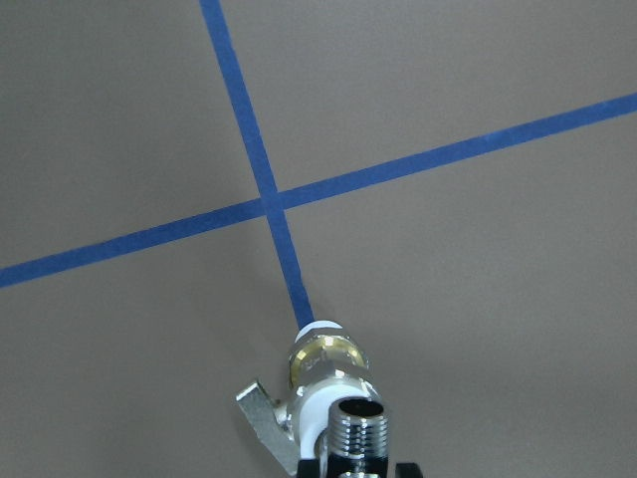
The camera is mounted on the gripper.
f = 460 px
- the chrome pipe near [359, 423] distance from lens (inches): 5.6
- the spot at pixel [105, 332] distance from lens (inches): 10.0
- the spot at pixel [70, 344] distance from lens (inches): 10.0
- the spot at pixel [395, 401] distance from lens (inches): 10.6
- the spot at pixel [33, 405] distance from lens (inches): 10.1
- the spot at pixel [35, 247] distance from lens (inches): 9.7
